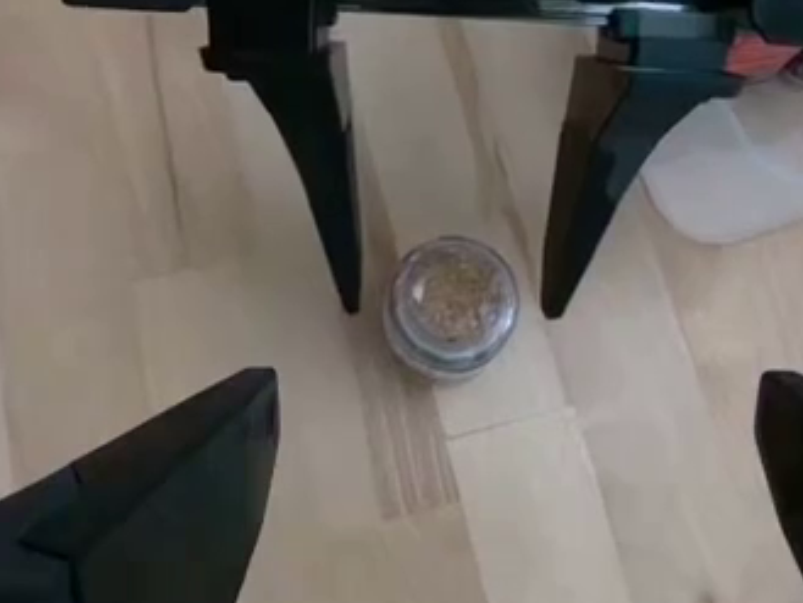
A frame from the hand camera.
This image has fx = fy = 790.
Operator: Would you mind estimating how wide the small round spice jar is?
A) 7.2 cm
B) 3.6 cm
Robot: B) 3.6 cm
